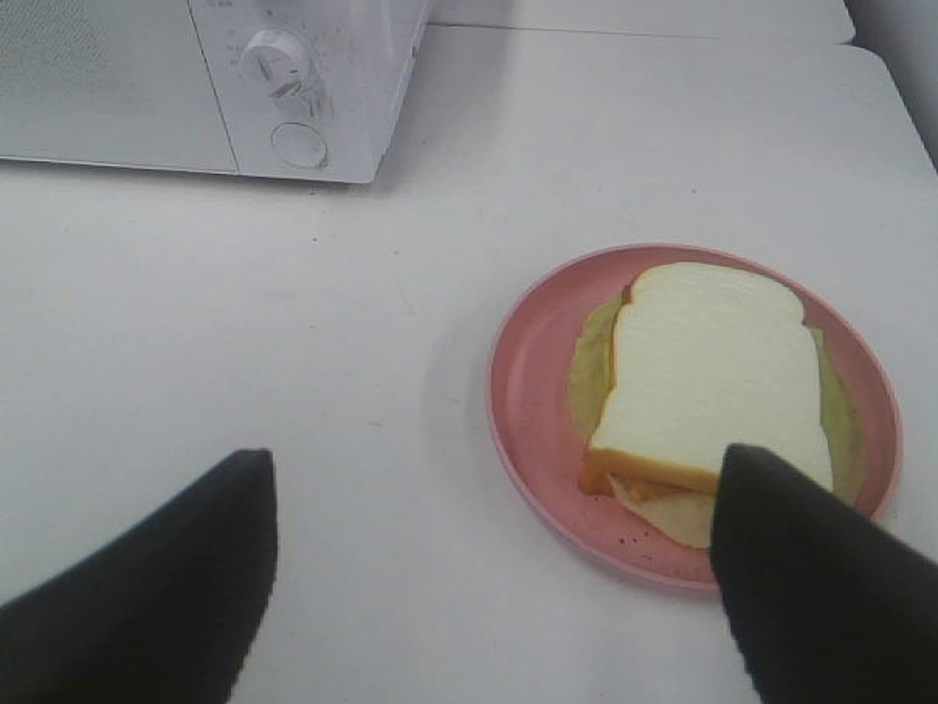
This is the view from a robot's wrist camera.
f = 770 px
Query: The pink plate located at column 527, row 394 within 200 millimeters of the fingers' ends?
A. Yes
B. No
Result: B.
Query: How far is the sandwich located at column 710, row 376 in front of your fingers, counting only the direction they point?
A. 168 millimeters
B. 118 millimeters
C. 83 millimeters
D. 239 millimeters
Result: D.
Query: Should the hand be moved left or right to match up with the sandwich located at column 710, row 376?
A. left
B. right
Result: B.
